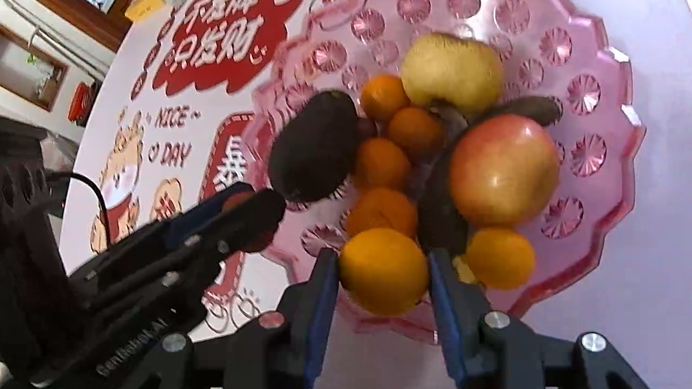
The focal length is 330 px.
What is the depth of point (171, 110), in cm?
41.8
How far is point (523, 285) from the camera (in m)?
0.151
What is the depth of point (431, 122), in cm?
22.6
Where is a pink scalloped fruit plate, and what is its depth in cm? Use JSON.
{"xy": [553, 49], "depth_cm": 20.4}
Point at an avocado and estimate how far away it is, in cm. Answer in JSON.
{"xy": [313, 154], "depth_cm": 20.2}
